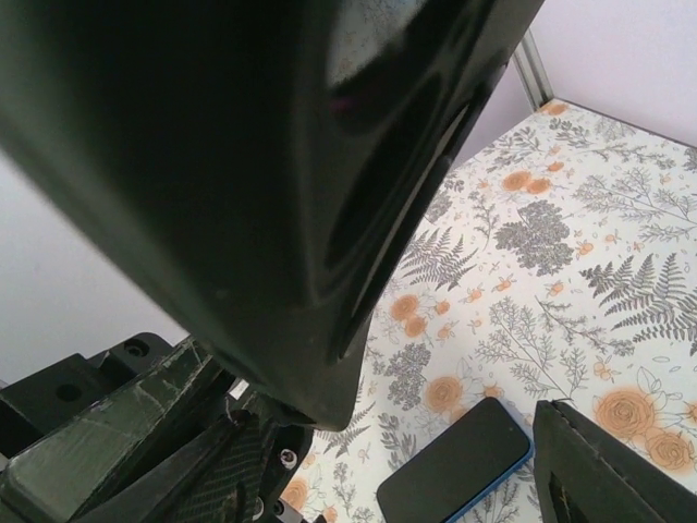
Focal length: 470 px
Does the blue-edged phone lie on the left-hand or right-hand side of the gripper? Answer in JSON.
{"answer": "right"}
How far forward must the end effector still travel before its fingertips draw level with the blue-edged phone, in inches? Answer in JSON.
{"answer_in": 8.8}
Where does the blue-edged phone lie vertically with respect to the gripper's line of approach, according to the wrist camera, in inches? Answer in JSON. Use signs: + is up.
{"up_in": -10.4}
